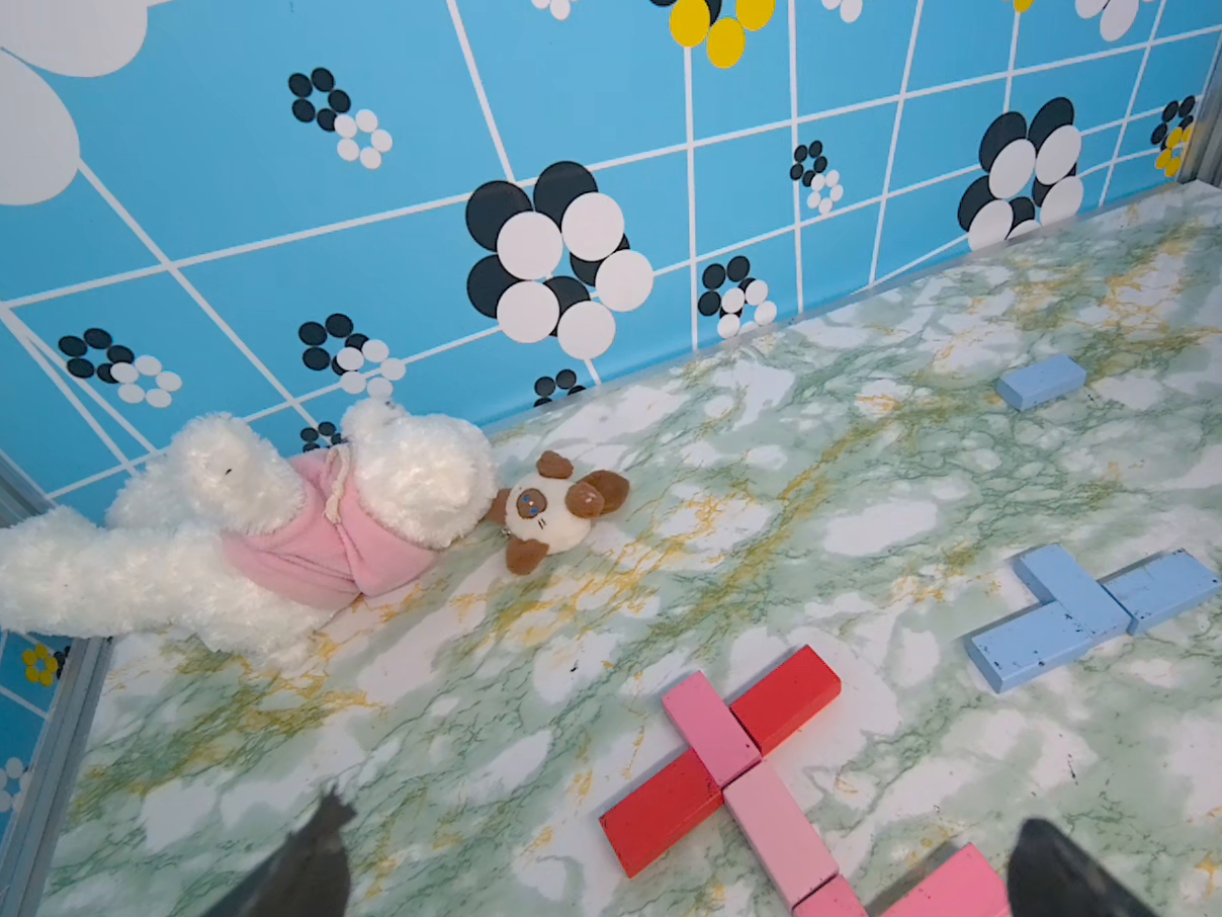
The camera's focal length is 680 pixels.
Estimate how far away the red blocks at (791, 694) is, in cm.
39.6
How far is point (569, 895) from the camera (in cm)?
35.2
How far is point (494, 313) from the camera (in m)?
0.609
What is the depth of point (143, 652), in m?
0.494
